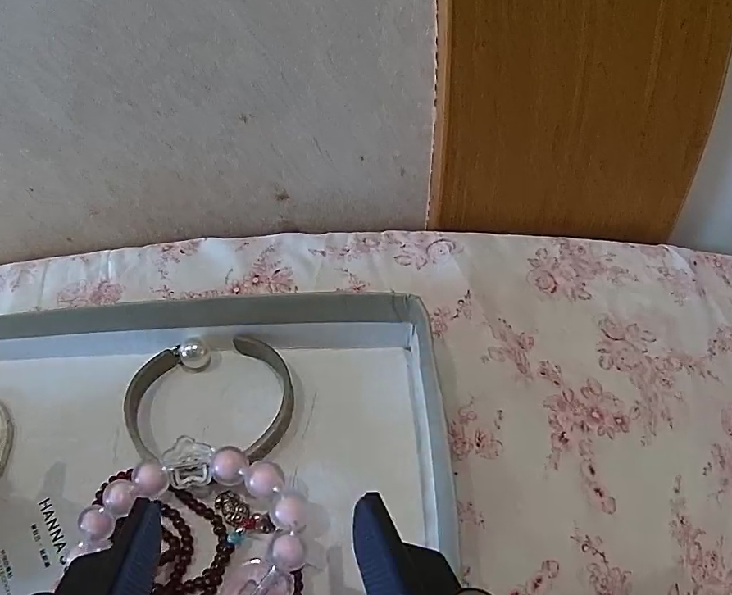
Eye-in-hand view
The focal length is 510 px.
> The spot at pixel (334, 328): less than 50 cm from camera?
Yes.
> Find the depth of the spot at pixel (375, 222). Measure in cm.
29.7 cm.
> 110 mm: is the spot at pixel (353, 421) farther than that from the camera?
Yes.
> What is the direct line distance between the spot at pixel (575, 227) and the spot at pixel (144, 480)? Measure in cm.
26.1 cm.
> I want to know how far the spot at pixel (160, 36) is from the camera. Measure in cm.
20.2 cm.
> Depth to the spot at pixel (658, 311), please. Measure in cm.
23.8 cm.
